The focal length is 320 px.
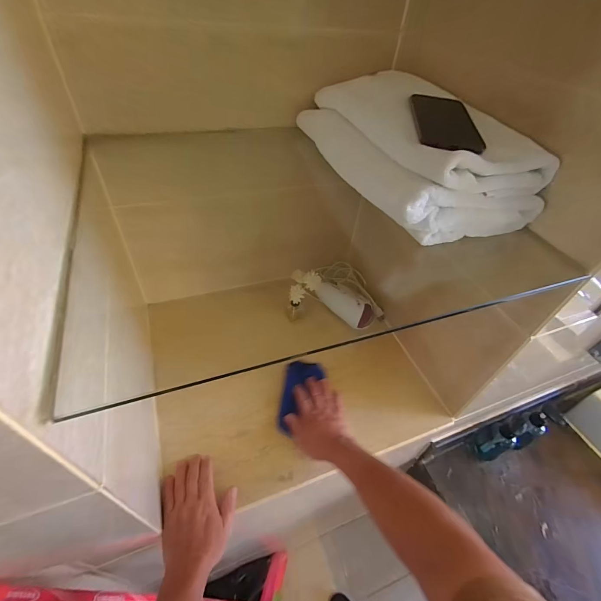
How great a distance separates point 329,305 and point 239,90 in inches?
20.56

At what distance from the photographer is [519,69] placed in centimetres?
45.8

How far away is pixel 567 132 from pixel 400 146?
206 mm

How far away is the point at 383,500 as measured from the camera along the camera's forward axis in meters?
0.473

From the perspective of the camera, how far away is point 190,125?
601 mm

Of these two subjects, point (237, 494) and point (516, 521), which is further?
point (516, 521)

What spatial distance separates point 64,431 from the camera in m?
0.268

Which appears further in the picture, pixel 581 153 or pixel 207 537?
pixel 207 537

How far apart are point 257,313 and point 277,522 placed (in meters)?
0.890

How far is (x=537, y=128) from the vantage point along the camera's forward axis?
17.53 inches

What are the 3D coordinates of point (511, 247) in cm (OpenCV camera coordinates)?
(31.4, -7.9, 48.2)

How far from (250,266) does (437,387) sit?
21.19 inches

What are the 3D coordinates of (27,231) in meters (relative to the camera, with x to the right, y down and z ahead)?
(-0.231, -0.058, 0.275)

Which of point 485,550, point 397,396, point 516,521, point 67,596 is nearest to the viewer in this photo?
point 485,550

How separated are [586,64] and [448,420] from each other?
2.050ft

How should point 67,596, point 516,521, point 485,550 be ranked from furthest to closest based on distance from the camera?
point 516,521 > point 67,596 > point 485,550

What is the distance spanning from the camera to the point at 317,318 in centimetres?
86.0

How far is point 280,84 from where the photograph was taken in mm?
590

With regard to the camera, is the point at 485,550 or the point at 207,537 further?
the point at 207,537

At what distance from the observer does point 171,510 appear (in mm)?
531

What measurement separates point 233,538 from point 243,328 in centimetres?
85.3

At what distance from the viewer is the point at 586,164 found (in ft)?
1.272

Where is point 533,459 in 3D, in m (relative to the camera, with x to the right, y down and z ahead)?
(0.635, 0.433, 0.885)
